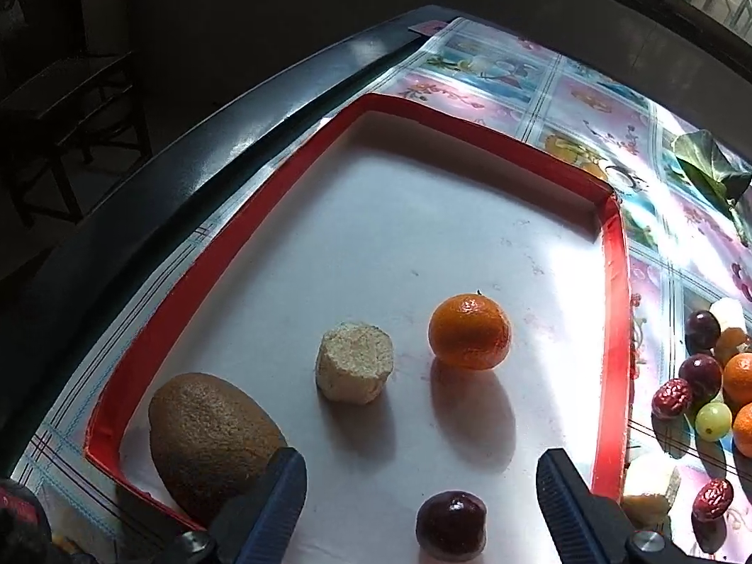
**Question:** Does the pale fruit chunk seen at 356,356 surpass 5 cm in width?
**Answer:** No

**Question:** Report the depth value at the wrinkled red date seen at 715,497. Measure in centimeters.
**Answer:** About 18.3 cm

